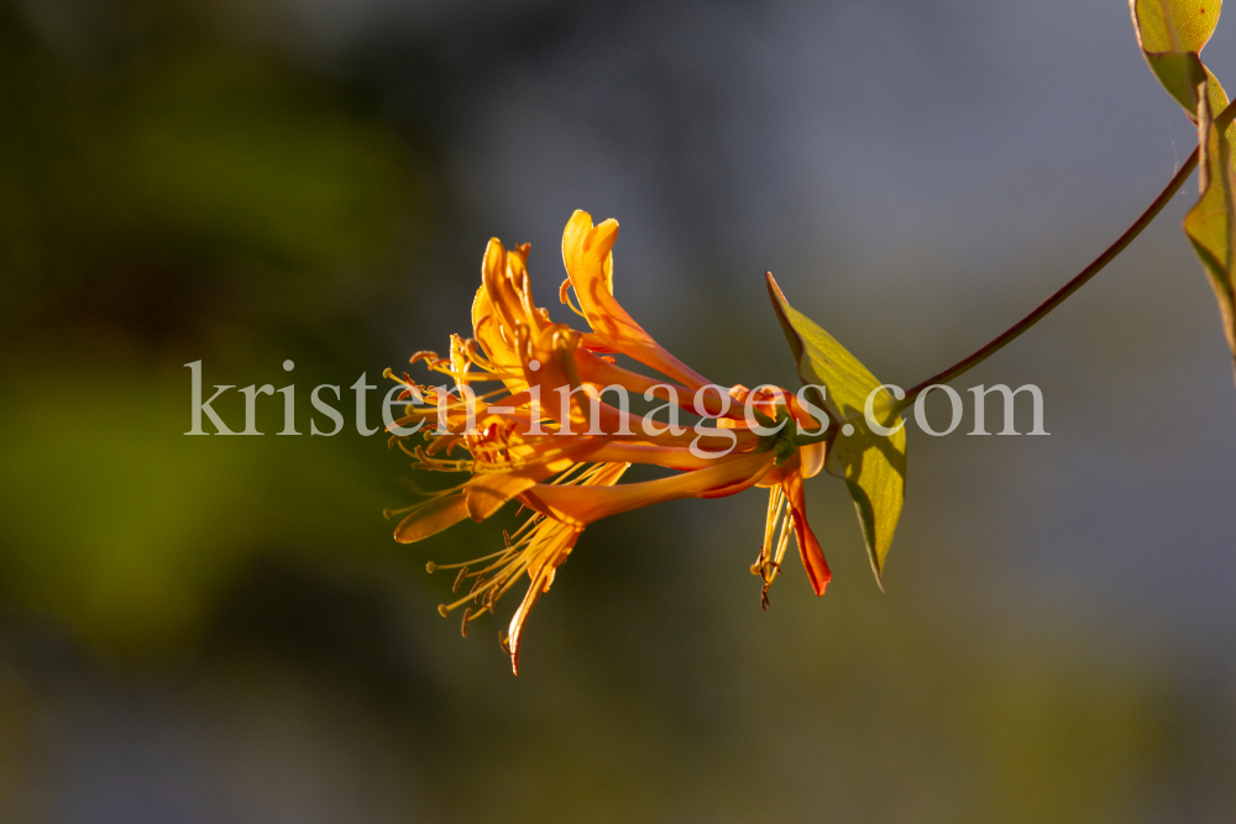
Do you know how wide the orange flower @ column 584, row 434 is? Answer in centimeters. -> 6.1 centimeters
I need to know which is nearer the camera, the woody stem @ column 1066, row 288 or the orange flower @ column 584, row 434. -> The woody stem
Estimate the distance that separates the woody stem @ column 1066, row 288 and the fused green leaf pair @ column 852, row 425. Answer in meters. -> 0.031 meters
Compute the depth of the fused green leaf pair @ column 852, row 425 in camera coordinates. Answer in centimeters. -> 14.5 centimeters
